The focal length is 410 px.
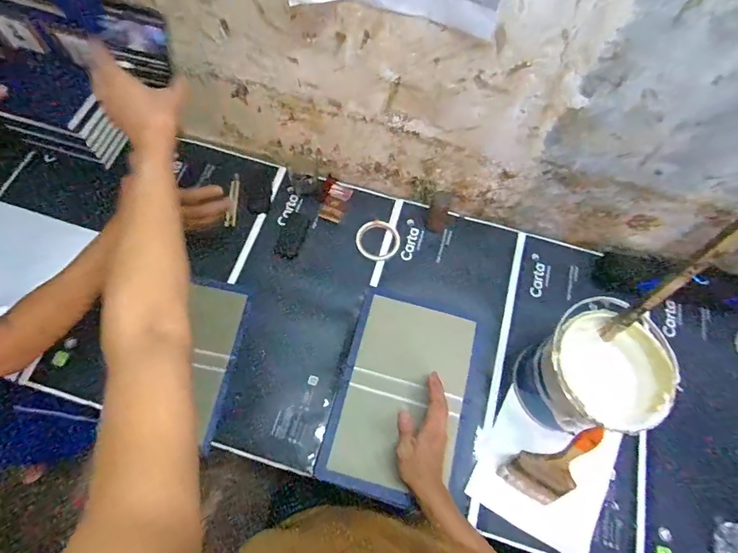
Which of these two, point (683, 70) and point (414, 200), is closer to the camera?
point (683, 70)

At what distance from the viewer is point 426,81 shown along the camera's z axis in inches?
27.20

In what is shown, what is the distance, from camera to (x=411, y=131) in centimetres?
80.6

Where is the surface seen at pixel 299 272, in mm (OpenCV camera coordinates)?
(-155, -9, 910)

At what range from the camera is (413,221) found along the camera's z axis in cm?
96.0

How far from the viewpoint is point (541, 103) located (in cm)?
66.9

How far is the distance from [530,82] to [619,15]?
13.4 cm

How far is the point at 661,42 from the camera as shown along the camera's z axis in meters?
0.549

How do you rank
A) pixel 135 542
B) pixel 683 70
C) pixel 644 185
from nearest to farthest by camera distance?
pixel 135 542
pixel 683 70
pixel 644 185

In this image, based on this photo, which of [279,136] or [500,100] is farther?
[279,136]

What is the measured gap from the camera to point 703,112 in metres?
0.618

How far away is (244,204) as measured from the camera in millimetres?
943

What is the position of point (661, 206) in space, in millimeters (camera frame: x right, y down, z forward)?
(574, -137, 825)

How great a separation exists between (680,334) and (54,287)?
1.230m

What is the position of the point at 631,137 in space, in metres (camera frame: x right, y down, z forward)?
(0.435, -0.231, 0.694)

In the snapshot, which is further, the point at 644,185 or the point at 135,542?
the point at 644,185

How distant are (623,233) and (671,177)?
0.194 metres

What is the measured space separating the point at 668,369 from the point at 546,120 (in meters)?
0.451

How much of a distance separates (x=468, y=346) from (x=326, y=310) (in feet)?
1.015

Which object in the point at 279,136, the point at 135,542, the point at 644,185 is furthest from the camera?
the point at 279,136

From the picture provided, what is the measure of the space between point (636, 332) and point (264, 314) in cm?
69.2

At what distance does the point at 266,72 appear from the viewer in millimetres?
777

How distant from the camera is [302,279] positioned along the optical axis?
0.903 metres
